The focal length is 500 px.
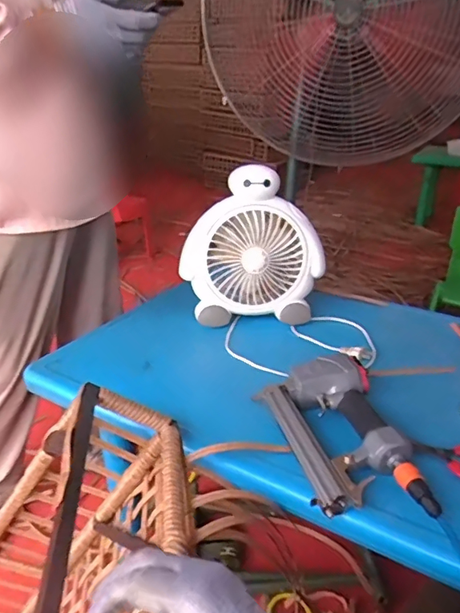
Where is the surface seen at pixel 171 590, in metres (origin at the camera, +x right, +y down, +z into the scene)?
(-0.037, 0.181, 0.316)

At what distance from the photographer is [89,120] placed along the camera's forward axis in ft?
2.628

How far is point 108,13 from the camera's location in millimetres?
677

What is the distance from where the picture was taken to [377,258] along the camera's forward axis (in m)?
2.534

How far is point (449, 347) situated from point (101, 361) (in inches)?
23.38

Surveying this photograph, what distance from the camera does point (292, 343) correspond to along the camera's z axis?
34.89 inches

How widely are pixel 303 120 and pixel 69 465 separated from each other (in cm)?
121.1

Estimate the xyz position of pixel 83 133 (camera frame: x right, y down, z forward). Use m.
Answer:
(-0.238, -0.281, 0.807)

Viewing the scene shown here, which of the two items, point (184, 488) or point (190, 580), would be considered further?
point (184, 488)

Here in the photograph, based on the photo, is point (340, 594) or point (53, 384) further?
point (340, 594)

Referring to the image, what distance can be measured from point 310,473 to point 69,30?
0.657m

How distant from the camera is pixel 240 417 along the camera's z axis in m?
0.732

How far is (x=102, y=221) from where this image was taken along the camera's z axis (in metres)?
0.918

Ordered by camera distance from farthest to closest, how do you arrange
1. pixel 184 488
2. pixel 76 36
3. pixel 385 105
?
pixel 385 105, pixel 76 36, pixel 184 488

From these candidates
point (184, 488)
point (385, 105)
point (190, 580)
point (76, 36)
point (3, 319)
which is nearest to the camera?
point (190, 580)

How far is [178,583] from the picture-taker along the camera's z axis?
0.319 metres

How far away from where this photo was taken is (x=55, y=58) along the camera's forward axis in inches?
27.38

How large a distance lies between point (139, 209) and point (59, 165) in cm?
160.8

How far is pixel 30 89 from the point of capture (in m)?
0.716

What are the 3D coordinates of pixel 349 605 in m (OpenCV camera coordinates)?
(0.229, 0.574, 0.950)

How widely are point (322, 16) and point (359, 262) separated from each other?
134.6 cm

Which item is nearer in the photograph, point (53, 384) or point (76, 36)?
point (76, 36)

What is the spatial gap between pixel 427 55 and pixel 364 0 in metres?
0.208
